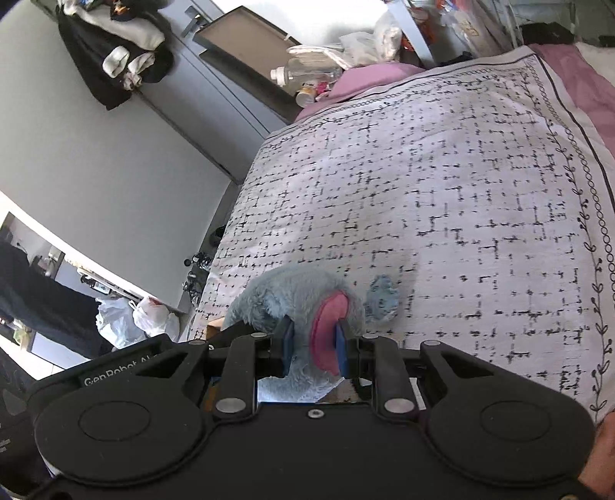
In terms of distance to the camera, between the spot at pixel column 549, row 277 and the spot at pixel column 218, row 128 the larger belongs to the spot at pixel column 218, row 128.
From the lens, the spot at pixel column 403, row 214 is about 379 millimetres away.
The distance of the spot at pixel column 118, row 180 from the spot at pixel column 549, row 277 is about 1644 millimetres.
